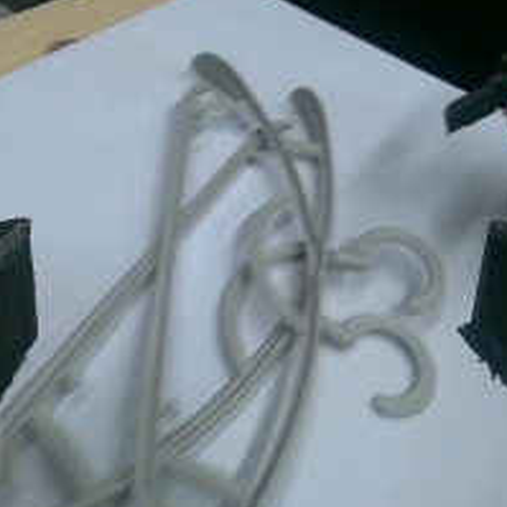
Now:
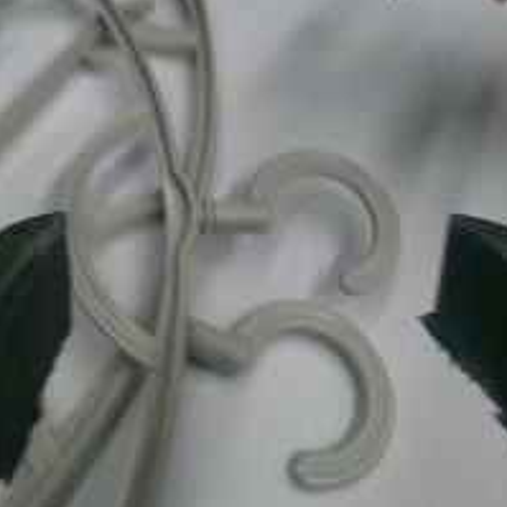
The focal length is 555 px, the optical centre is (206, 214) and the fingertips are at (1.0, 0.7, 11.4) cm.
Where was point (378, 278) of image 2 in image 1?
[432, 305]
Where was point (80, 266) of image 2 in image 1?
[260, 275]
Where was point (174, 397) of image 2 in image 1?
[312, 353]
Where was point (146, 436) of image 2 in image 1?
[297, 371]
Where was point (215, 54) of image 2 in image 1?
[332, 159]
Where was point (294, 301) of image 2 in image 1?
[378, 314]
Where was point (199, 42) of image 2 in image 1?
[321, 151]
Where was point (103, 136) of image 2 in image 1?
[269, 204]
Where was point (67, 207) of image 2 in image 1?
[249, 245]
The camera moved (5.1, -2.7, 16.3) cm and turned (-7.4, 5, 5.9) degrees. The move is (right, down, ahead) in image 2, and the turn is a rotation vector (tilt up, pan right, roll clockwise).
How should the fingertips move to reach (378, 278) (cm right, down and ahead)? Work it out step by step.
Match in image 1: (432, 305)
Lens distortion: small
With the camera's turn undone = (432, 305) rotated by (7.4, -5, -5.9) degrees = (380, 211)
Shift in y = 211 - 278 = -67 px
Pixels from centre = 211 - 214 = -3 px
Depth = (focal length * move down - pixels from centre * move ahead) / shift = (555 * (-2.7) - (-3) * 16.3) / (-67) = (-1498.5 - (-48.9)) / (-67) = -1449.6 / (-67) = 21.6 cm
Right of the camera = (x - centre x) * depth / focal length = (378 - 206) * 21.6 / 555 = 6.7 cm
Down from the camera = (y - centre y) * depth / focal length = (278 - 214) * 21.6 / 555 = 2.5 cm
Offset = (right, down, depth) - fingertips = (6.7, 2.5, 21.6) - (1.0, 0.7, 11.4) = (5.7, 1.8, 10.2) cm
Would closing now pinch that exact spot? no
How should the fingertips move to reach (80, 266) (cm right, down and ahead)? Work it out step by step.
Match in image 1: (260, 275)
Lens distortion: small
With the camera's turn undone = (260, 275) rotated by (7.4, -5, -5.9) degrees = (214, 200)
Shift in x = 214 - 80 = 134 px
Pixels from centre = 214 - 206 = 8 px
Depth = (focal length * move right - pixels from centre * move ahead) / shift = (555 * 5.1 - 8 * 16.3) / 134 = (2830.5 - 130.4) / 134 = 2700.1 / 134 = 20.1 cm
Right of the camera = (x - centre x) * depth / focal length = (80 - 206) * 20.1 / 555 = -4.6 cm
Down from the camera = (y - centre y) * depth / focal length = (266 - 214) * 20.1 / 555 = 1.9 cm
Offset = (right, down, depth) - fingertips = (-4.6, 1.9, 20.1) - (1.0, 0.7, 11.4) = (-5.6, 1.2, 8.7) cm
Would closing now pinch that exact spot? no
